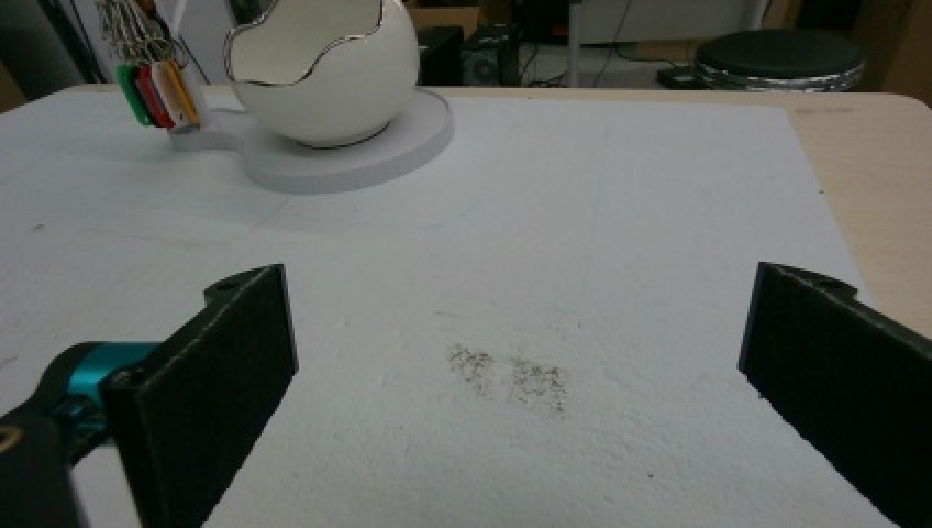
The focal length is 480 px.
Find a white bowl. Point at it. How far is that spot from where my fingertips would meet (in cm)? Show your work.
Where the fingertips would meet: at (503, 291), depth ≈ 11.2 cm
White bowl: at (322, 60), depth ≈ 28.5 cm
Ahead = object depth - fingertip depth = 28.5 - 11.2 = 17.3 cm
Right of the fingertips ≈ -9.5 cm
Down from the fingertips ≈ -12.8 cm
Total distance = √(ahead² + right² + down²) = √(17.3² + (-9.5)² + (-12.8)²) = 23.5 cm
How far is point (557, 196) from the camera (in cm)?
29.4
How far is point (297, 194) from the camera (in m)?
0.327
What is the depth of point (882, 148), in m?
0.339
